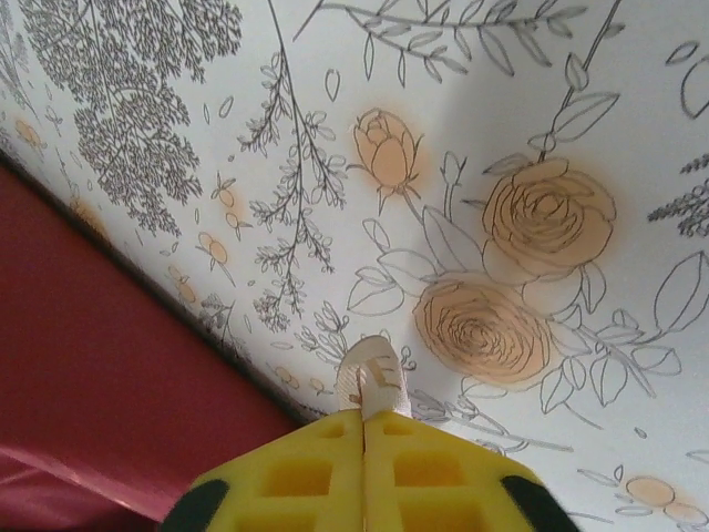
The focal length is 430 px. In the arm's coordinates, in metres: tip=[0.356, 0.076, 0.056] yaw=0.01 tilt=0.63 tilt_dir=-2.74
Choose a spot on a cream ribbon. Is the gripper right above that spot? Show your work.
Cream ribbon: at (370, 385)
Where the gripper would land: (391, 391)
Error right in the picture ~ -0.004 m
Error up in the picture ~ 0.004 m
Picture right, in the arm's axes = (cos(yaw), sin(yaw)) = (cos(0.01), sin(0.01)) = (1.000, 0.010)
Picture up, in the arm's axes = (-sin(yaw), cos(yaw)) = (-0.010, 1.000)
Move = error right * picture right + error up * picture up = -0.004 * (1.000, 0.010) + 0.004 * (-0.010, 1.000) = (-0.004, 0.004) m
New position = tip + move = (0.356, 0.076) + (-0.004, 0.004) = (0.352, 0.080) m
Length of the move = sqrt((-0.004)**2 + 0.004**2) = 0.006 m
Lined up (within 0.02 m)? 0.006 < 0.02, so yes
